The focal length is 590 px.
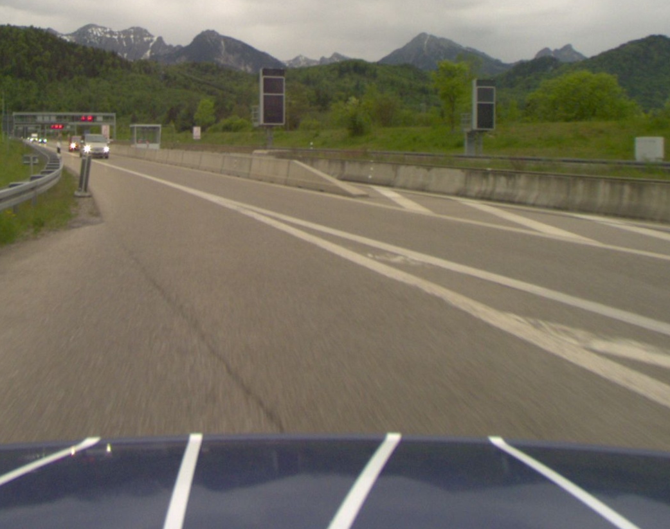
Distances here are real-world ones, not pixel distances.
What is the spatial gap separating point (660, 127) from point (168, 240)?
134 feet

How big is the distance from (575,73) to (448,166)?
4276 centimetres

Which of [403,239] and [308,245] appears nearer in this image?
[308,245]

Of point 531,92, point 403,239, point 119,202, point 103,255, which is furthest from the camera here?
point 531,92

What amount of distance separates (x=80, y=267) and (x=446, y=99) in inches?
2467

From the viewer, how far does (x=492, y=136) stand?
4822cm

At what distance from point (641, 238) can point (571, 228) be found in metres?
1.22

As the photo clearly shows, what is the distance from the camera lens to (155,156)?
39.6m

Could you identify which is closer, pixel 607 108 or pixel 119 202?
pixel 119 202

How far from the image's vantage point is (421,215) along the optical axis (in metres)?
13.9

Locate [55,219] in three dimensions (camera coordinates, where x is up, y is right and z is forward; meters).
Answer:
(0.75, -5.44, 10.63)

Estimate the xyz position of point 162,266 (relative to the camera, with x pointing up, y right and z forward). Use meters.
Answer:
(-0.06, -2.25, 7.43)

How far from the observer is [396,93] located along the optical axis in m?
68.0

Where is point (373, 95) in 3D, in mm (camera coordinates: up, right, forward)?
(21481, 4621, 75434)

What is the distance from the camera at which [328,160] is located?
26.2 meters

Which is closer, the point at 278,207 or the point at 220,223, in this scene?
the point at 220,223

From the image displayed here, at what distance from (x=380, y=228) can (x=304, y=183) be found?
8899mm

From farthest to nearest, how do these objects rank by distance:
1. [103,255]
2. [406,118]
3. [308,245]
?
[406,118] > [308,245] > [103,255]

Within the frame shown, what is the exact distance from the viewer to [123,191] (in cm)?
1655

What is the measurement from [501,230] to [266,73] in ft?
76.7

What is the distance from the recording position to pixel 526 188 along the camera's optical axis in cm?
1735

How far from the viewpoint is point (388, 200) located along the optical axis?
1676 centimetres

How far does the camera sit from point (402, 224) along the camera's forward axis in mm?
12247
